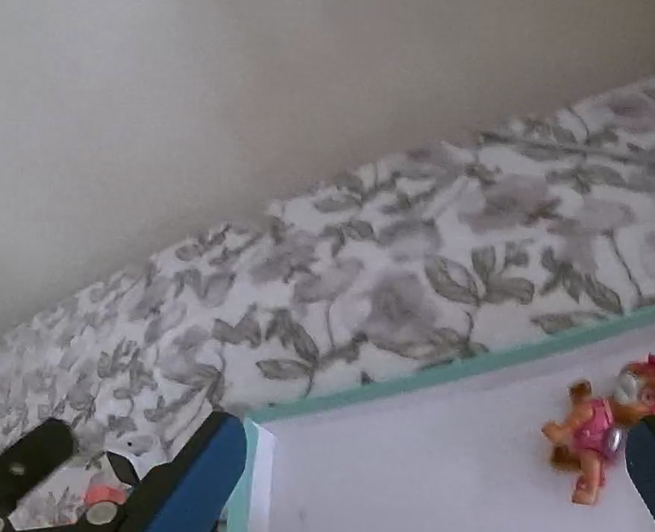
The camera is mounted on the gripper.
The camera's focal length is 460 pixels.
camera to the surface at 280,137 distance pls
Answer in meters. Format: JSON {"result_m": 0.526}
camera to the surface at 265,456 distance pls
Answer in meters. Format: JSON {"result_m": 0.291}
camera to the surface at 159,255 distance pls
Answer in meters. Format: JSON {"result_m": 0.606}
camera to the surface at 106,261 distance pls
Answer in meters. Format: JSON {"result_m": 0.692}
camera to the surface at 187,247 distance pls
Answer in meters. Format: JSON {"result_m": 0.572}
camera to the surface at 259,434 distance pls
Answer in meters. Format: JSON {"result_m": 0.294}
